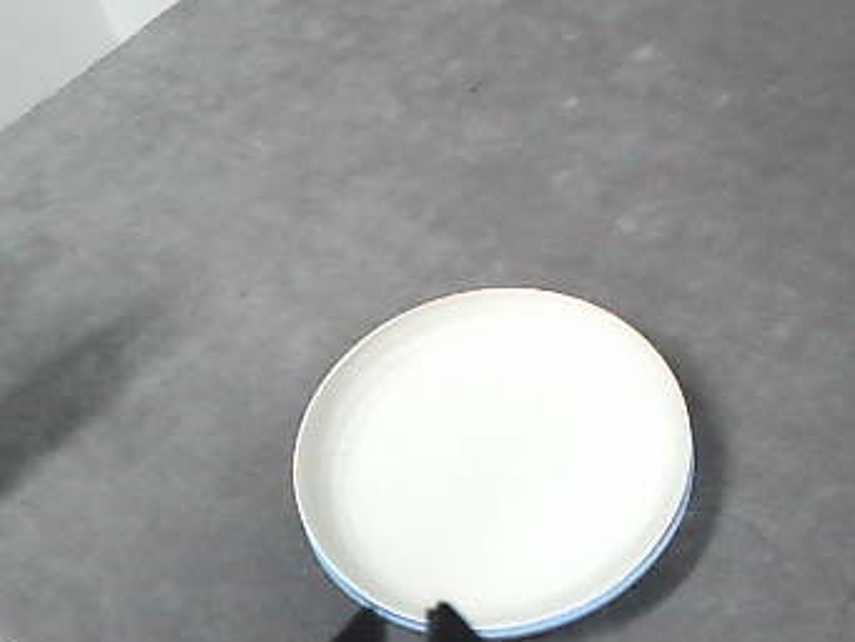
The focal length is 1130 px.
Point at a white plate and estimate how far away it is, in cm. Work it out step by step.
Location: (495, 452)
Edge pixels: (294, 462), (690, 462)
Apparent size = 690 - 294 = 396 px
Real size ≈ 20.2 cm
Distance from the camera = focal length * real size / apparent size = 1130 * 20.2 / 396 = 57.6 cm
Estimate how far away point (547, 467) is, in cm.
57.3
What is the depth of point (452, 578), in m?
0.544
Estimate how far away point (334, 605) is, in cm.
56.3
